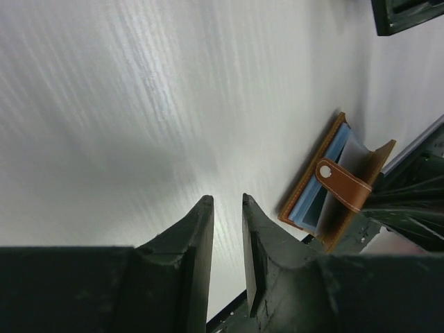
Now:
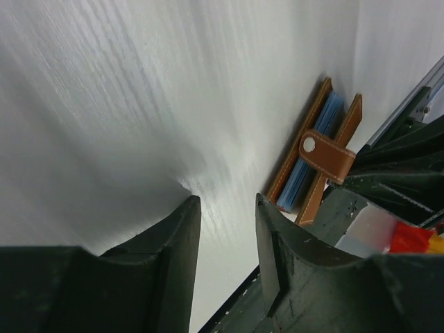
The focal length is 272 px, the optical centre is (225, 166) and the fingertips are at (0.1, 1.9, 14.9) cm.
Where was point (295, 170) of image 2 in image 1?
[308, 191]
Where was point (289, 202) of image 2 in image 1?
[300, 218]
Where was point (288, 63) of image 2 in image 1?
[304, 98]
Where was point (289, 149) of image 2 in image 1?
[304, 171]
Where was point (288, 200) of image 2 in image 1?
[298, 215]
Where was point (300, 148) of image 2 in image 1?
[316, 173]
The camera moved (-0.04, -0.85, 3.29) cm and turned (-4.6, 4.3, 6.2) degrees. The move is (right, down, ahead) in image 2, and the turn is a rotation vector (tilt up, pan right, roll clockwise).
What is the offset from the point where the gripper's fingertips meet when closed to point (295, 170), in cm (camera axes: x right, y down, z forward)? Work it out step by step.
In image 1: (308, 191)
Lens distortion: small
With the camera's turn undone = (308, 191) rotated by (4.6, -4.3, -6.2) degrees = (287, 161)
Parallax in y = 161 − 170 = -9 px, too small to triangulate
Depth ≈ 20.4 cm
Right of the camera = (x − centre x) × depth / focal length = (295 − 225) × 20.4 / 272 = 5.2 cm
Down from the camera = (y − centre y) × depth / focal length = (170 − 166) × 20.4 / 272 = 0.3 cm
Offset = (right, down, depth) − fingertips = (5.2, 0.3, 20.4) − (0.1, 1.9, 14.9) = (5.1, -1.6, 5.5) cm
Between the fingers? no
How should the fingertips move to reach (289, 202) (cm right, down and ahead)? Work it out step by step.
In image 1: (300, 218)
Lens distortion: small
With the camera's turn undone = (300, 218) rotated by (4.6, -4.3, -6.2) degrees = (282, 188)
Parallax in y = 188 − 202 = -14 px
Pixels from centre = 188 − 166 = 22 px
Depth = (focal length × move down − pixels from centre × move ahead) / parallax = (272 × (-0.85) − 22 × 3.29) / (-14) = (-231.2 − 72.38) / (-14) = -303.58 / (-14) = 21.7 cm
Right of the camera = (x − centre x) × depth / focal length = (289 − 225) × 21.7 / 272 = 5.1 cm
Down from the camera = (y − centre y) × depth / focal length = (202 − 166) × 21.7 / 272 = 2.9 cm
Offset = (right, down, depth) − fingertips = (5.1, 2.9, 21.7) − (0.1, 1.9, 14.9) = (5.0, 1.0, 6.8) cm
Between the fingers? no
